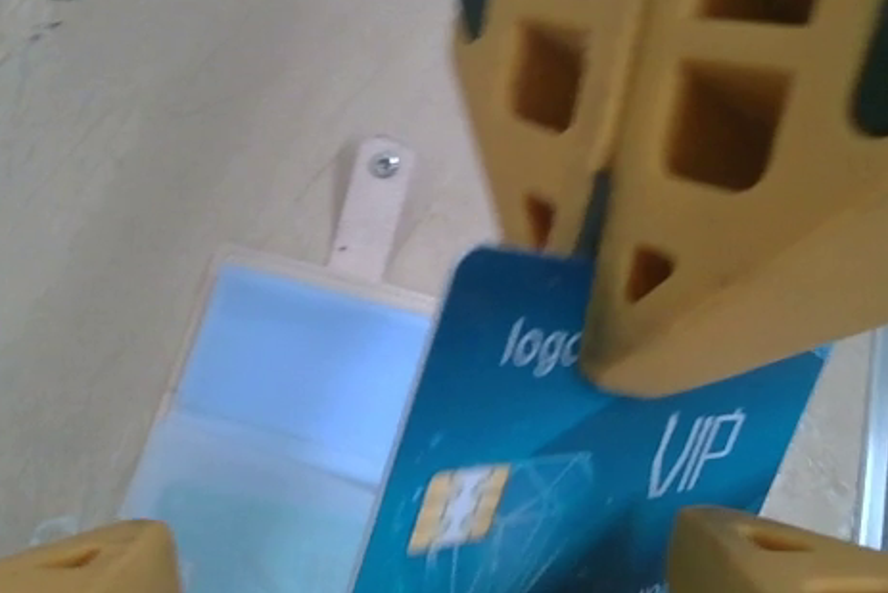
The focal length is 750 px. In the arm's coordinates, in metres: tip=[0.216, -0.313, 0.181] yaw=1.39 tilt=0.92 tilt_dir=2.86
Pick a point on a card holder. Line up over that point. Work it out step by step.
Card holder: pixel (263, 448)
Going straight down, the gripper lands at: (414, 542)
Offset right in the picture: about -0.032 m
Offset up in the picture: about 0.046 m
Picture right, in the arm's axes = (cos(yaw), sin(yaw)) = (cos(1.39), sin(1.39)) = (0.180, 0.984)
Picture up, in the arm's axes = (-sin(yaw), cos(yaw)) = (-0.984, 0.180)
Move = offset right * picture right + offset up * picture up = -0.032 * (0.180, 0.984) + 0.046 * (-0.984, 0.180) = (-0.051, -0.023) m
Target = tip + move = (0.216, -0.313) + (-0.051, -0.023) = (0.165, -0.336) m
Distance to move = sqrt((-0.051)^2 + (-0.023)^2) = 0.056 m
Lined up before moving (within 0.02 m)? 0.056 >= 0.02, so no
